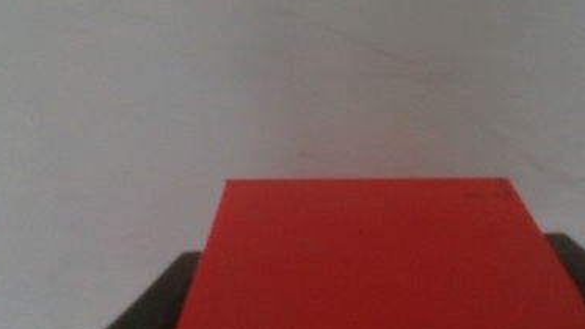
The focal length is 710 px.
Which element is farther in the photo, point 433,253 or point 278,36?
point 278,36

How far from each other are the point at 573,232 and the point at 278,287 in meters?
0.101

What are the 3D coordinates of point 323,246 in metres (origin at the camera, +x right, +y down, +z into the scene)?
(0.005, 0.012, 0.103)

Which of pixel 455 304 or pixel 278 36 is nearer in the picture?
pixel 455 304

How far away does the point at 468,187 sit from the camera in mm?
126

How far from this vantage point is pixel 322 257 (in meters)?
0.100

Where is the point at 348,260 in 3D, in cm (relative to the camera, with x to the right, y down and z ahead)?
(0.8, 1.3, 9.8)

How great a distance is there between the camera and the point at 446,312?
86 millimetres

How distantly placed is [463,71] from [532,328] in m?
0.079

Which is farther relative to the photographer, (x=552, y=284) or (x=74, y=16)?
(x=74, y=16)

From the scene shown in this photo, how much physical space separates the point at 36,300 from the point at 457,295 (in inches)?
4.52

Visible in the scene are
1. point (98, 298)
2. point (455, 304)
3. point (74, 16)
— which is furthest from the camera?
point (98, 298)

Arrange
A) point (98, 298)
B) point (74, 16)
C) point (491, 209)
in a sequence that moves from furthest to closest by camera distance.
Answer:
point (98, 298)
point (74, 16)
point (491, 209)

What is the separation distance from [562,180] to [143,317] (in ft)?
0.346

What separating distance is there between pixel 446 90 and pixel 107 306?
0.304 ft

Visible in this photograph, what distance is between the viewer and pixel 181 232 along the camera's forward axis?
168mm

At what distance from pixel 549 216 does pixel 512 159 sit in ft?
0.058

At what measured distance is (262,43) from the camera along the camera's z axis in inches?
6.08

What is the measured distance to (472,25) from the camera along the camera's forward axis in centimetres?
14.9

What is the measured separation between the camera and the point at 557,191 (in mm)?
162

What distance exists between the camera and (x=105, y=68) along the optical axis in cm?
15.5

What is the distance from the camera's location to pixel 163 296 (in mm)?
102

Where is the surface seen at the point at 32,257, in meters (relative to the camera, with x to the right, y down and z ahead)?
(-0.058, 0.021, 0.168)
